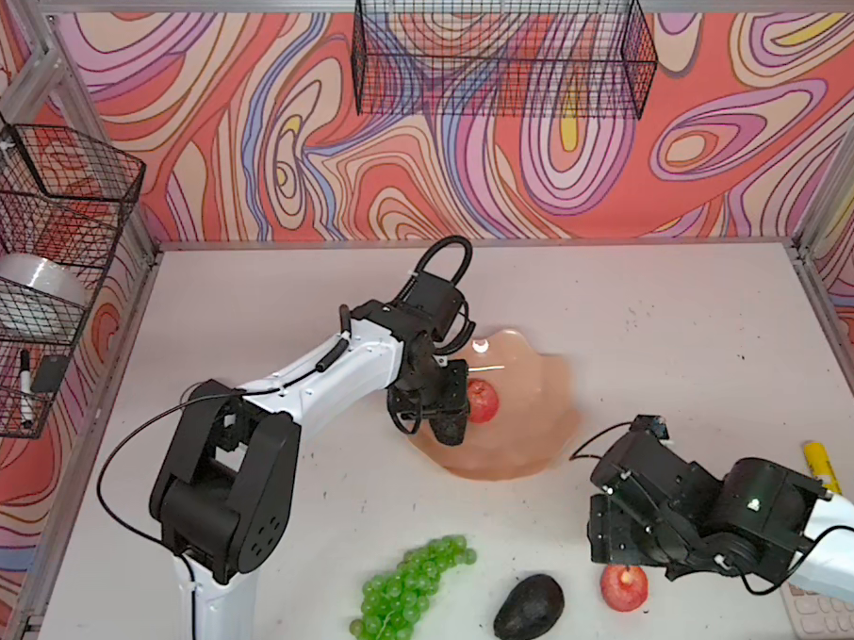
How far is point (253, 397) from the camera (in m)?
0.543
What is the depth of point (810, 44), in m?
1.011
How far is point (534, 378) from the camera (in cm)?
102.3
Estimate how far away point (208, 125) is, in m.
1.087
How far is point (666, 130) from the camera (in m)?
1.122
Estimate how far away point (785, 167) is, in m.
1.178
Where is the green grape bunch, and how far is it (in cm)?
(393, 601), 79.8 cm
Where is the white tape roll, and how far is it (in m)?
(23, 296), 0.710 m
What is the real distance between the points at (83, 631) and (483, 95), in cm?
90.2
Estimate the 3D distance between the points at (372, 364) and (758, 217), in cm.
91.6
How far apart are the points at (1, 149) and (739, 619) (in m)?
1.044
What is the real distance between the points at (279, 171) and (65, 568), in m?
0.659
